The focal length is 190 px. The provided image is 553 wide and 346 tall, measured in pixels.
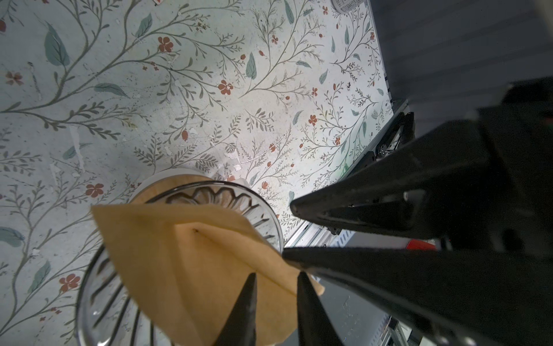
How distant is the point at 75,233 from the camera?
0.192 metres

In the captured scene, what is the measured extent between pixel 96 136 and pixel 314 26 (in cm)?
34.6

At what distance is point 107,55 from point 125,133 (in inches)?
2.83

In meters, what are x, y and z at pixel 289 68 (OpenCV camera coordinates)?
(0.021, -0.157, 0.313)

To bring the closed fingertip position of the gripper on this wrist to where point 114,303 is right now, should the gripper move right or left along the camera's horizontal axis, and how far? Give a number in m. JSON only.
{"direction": "left", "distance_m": 0.080}

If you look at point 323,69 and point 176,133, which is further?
point 323,69

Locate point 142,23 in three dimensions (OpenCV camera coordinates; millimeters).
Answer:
(-142, -148, 204)

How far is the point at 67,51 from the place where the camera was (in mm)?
177

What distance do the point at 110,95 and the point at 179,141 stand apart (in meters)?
0.074

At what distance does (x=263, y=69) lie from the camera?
0.943ft

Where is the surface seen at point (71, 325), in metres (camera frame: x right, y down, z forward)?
(-0.209, 0.145, 0.197)

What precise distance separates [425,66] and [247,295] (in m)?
0.609

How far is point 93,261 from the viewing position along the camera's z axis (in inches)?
3.31

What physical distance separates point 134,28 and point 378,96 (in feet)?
1.537

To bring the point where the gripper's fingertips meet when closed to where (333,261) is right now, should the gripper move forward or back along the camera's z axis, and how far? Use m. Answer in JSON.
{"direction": "back", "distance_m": 0.020}

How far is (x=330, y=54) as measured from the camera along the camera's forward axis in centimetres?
35.9

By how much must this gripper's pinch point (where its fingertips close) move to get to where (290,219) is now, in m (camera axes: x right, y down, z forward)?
(0.026, 0.026, 0.252)

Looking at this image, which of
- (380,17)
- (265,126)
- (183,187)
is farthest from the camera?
(380,17)

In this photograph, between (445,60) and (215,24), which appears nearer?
(215,24)

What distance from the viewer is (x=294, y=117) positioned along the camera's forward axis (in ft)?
1.074

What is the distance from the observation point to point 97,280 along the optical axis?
0.286 ft

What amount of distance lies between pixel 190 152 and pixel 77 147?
0.102 meters

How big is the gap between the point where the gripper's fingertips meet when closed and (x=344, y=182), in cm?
5.7

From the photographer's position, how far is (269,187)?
314 mm

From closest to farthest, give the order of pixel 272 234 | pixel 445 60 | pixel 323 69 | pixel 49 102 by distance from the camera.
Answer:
pixel 272 234, pixel 49 102, pixel 323 69, pixel 445 60

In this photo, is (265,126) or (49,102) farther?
(265,126)

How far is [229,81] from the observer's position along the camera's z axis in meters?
0.261
